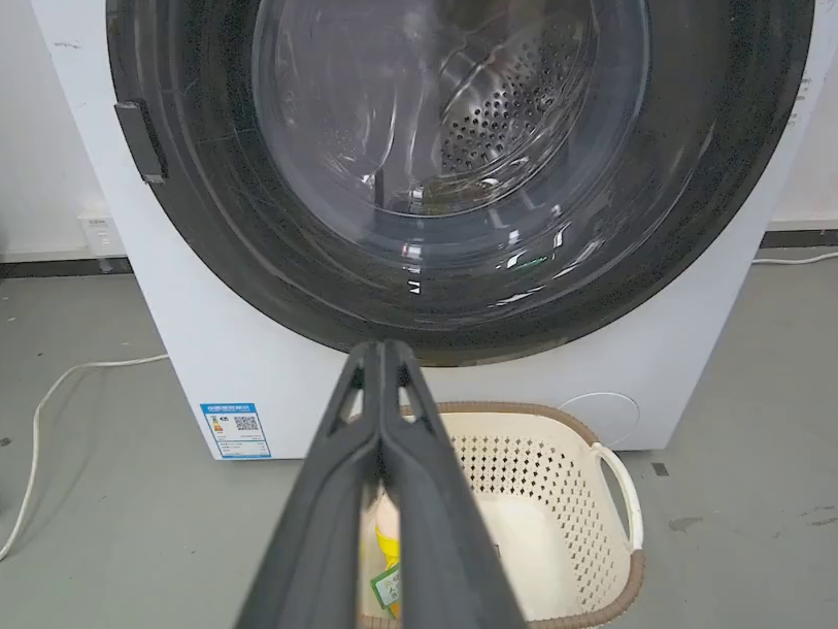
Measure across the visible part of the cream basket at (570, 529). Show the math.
Physical size ~ 23.2 cm
Edges: (518, 404), (608, 621)
Size in pixels = sqrt((608 - 518)**2 + (621 - 404)**2) = 235 px
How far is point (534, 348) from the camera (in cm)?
48.7
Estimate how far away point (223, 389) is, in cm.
59.0
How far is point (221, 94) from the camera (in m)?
0.389
